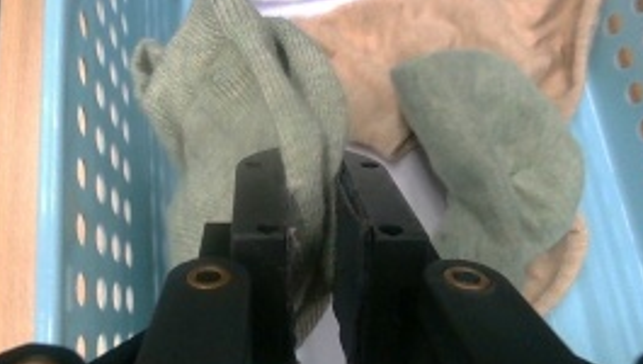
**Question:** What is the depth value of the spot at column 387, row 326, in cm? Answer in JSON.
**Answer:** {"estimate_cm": 8}

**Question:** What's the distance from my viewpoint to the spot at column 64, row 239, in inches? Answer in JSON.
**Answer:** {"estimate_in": 5}

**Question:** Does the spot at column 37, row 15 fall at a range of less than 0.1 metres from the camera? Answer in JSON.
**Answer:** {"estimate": false}

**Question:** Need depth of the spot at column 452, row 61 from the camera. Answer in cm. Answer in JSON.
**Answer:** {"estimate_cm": 16}

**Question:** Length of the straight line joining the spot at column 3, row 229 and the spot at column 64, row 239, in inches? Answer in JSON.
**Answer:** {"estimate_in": 4}

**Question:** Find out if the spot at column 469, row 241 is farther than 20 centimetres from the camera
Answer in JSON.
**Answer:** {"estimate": false}

